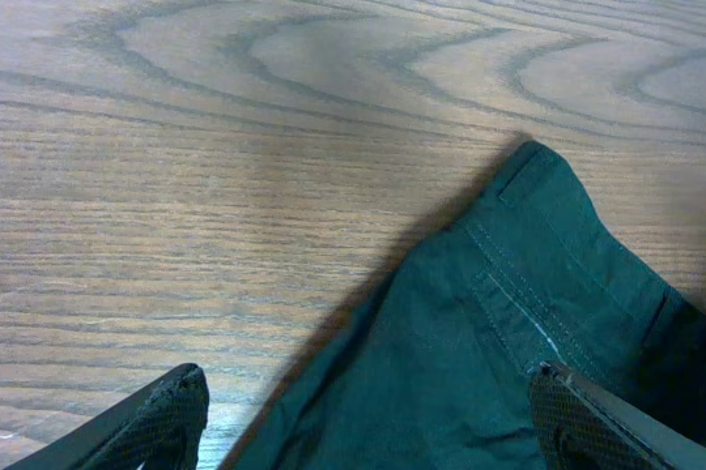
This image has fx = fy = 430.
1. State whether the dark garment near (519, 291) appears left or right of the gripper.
Right.
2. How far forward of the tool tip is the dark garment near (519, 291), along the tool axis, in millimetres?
171 millimetres.
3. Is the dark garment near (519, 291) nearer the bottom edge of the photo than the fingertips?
No.
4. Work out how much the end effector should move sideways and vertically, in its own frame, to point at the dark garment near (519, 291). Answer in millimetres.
101 millimetres to the right, 89 millimetres down.
